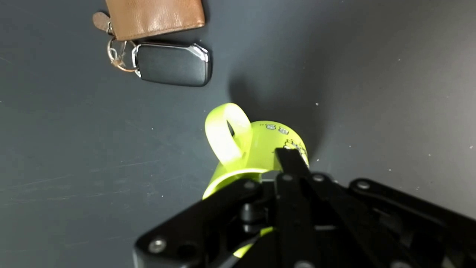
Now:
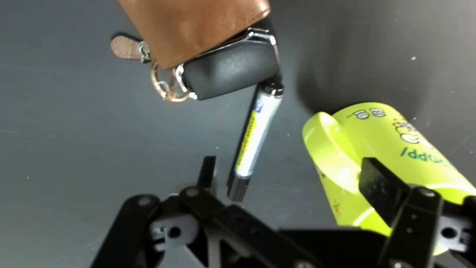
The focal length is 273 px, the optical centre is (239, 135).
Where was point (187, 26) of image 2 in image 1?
[140, 15]
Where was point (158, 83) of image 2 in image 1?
[110, 49]
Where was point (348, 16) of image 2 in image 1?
[267, 52]
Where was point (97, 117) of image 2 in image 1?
[66, 69]
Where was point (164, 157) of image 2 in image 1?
[107, 122]
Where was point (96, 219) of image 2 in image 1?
[36, 162]
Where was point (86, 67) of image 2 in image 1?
[71, 28]
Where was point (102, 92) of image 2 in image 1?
[77, 50]
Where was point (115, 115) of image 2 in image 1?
[80, 72]
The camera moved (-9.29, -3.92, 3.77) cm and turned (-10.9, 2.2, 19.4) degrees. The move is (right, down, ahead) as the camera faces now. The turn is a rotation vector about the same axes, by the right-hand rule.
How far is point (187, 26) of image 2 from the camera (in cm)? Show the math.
Same point in image 1: (140, 15)
Lens distortion: small
Corrected for the turn = (140, 15) rotated by (10.9, -2.2, -19.4) degrees = (70, -7)
Parallax in x = 70 - 187 = -117 px
Pixels from centre = 70 - 239 = -169 px
Depth = (focal length * move right - pixels from centre * move ahead) / parallax = (273 * (-9.29) - (-169) * 3.77) / (-117) = (-2536.17 - (-637.13)) / (-117) = -1899.04 / (-117) = 16.2 cm
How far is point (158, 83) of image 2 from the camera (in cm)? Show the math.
Same point in image 1: (110, 49)
Lens distortion: small
Corrected for the turn = (110, 49) rotated by (10.9, -2.2, -19.4) degrees = (55, 42)
Parallax in x = 55 - 158 = -103 px
Pixels from centre = 55 - 239 = -184 px
Depth = (focal length * move right - pixels from centre * move ahead) / parallax = (273 * (-9.29) - (-184) * 3.77) / (-103) = (-2536.17 - (-693.68)) / (-103) = -1842.49 / (-103) = 17.9 cm
